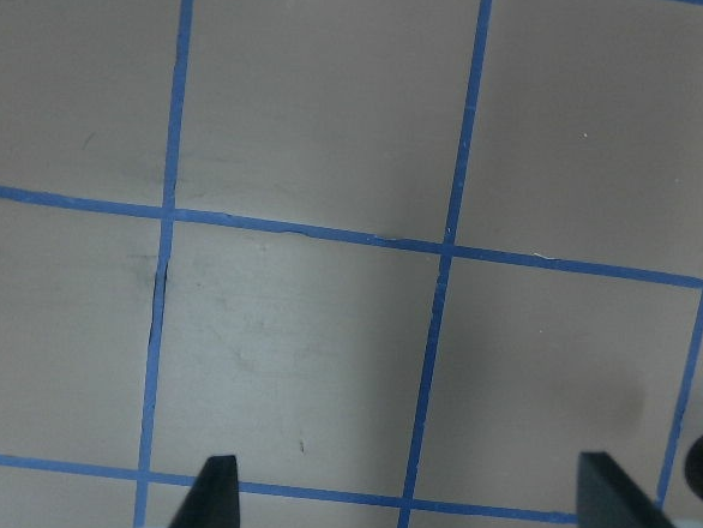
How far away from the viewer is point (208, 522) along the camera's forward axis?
118 millimetres

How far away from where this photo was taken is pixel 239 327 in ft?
1.596

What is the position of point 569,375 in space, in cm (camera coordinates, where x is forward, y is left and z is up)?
(50.0, -19.8, -10.1)

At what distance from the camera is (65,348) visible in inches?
19.09

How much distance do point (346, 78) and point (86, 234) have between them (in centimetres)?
25.4

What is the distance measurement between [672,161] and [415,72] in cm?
23.6

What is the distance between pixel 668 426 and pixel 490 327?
0.646 ft

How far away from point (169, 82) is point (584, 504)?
0.433 metres

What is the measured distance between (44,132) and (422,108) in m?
0.313

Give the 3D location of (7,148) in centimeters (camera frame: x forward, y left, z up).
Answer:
(46.1, 28.3, 9.5)

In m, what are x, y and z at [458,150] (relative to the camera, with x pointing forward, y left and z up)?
(0.470, -0.091, 0.096)

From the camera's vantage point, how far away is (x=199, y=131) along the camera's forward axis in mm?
463

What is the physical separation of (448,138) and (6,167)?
1.207ft

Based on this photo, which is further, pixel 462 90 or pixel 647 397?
pixel 647 397

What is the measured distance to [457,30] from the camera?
0.457 m

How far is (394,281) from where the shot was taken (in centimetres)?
48.4

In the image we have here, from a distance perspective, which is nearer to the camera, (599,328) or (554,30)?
(554,30)

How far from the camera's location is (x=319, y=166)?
18.47 inches

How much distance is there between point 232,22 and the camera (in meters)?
0.452

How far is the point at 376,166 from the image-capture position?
18.51 inches
